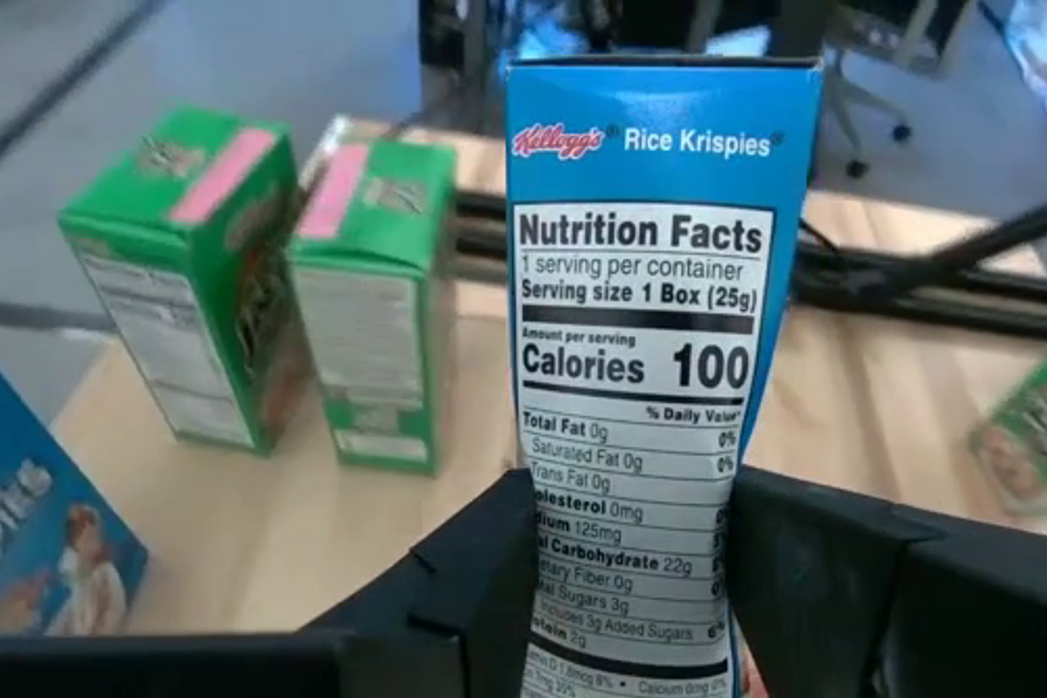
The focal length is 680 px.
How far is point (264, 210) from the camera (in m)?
0.242
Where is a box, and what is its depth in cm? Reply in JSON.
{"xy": [176, 220], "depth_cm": 20.8}
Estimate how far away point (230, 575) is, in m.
0.261
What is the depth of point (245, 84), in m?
2.217
